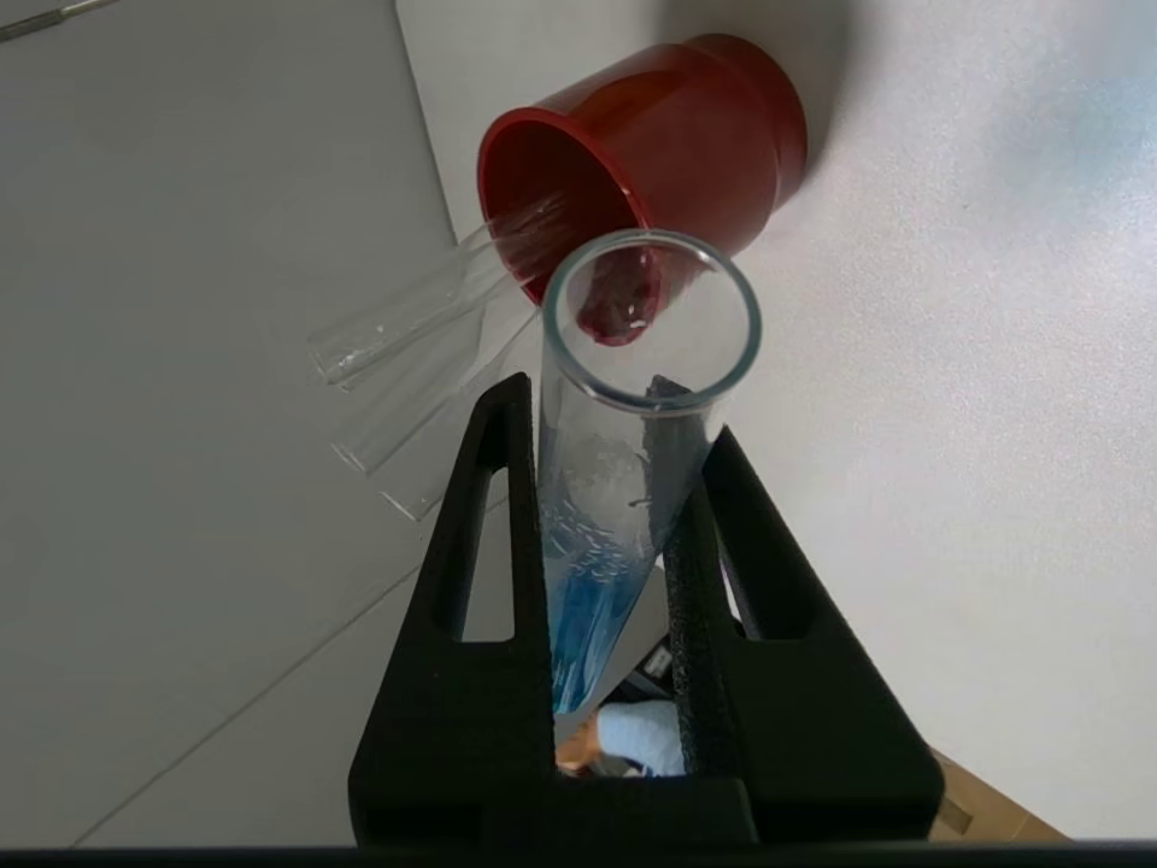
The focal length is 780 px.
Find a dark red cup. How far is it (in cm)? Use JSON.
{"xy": [663, 146], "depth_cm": 22.5}
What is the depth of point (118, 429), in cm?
40.1
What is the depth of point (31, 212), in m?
0.333
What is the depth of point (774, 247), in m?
0.310
